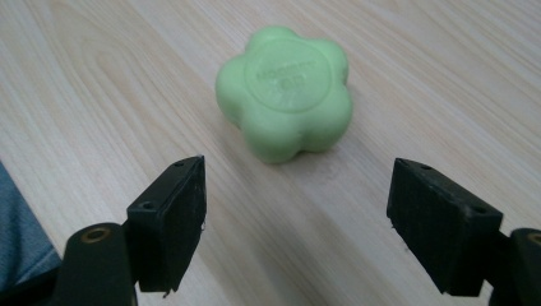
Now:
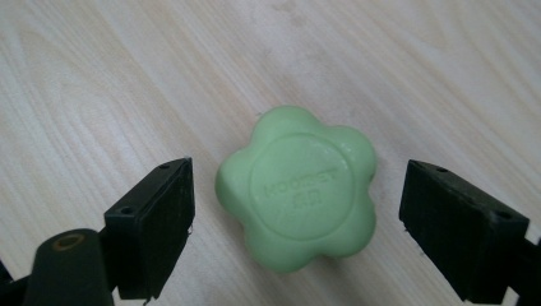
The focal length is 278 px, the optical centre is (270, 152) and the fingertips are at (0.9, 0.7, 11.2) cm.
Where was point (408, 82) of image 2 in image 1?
[372, 34]
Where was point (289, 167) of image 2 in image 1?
[277, 61]
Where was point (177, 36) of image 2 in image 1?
[183, 4]
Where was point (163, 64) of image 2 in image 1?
[171, 24]
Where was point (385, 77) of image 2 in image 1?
[353, 30]
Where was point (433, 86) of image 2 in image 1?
[393, 36]
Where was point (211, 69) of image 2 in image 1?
[210, 27]
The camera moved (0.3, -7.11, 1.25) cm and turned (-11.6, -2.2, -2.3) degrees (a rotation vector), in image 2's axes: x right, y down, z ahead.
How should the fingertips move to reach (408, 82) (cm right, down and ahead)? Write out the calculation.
Same point in image 1: (372, 34)
Lens distortion: small
With the camera's turn undone = (372, 34) rotated by (11.6, 2.2, 2.3) degrees = (404, -37)
Parallax in y = -37 − 82 = -119 px
Pixels from centre = -37 − 152 = -189 px
Depth = (focal length × move down − pixels from centre × move ahead) / parallax = (278 × (-7.11) − (-189) × 1.25) / (-119) = (-1976.58 − (-236.25)) / (-119) = -1740.33 / (-119) = 14.6 cm
Right of the camera = (x − centre x) × depth / focal length = (408 − 270) × 14.6 / 278 = 7.2 cm
Down from the camera = (y − centre y) × depth / focal length = (82 − 152) × 14.6 / 278 = -3.7 cm
Offset = (right, down, depth) − fingertips = (7.2, -3.7, 14.6) − (0.9, 0.7, 11.2) = (6.3, -4.4, 3.4) cm
Between the fingers? no
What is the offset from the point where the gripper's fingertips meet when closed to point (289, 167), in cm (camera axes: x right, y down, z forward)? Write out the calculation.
Same point in image 1: (277, 61)
Lens distortion: small
With the camera's turn undone = (277, 61) rotated by (11.6, 2.2, 2.3) degrees = (294, -6)
Parallax in y = -6 − 167 = -173 px
Pixels from centre = -6 − 152 = -158 px
Depth = (focal length × move down − pixels from centre × move ahead) / parallax = (278 × (-7.11) − (-158) × 1.25) / (-173) = (-1976.58 − (-197.5)) / (-173) = -1779.08 / (-173) = 10.3 cm
Right of the camera = (x − centre x) × depth / focal length = (289 − 270) × 10.3 / 278 = 0.7 cm
Down from the camera = (y − centre y) × depth / focal length = (167 − 152) × 10.3 / 278 = 0.6 cm
Offset = (right, down, depth) − fingertips = (0.7, 0.6, 10.3) − (0.9, 0.7, 11.2) = (-0.2, -0.1, -0.9) cm
Between the fingers? yes
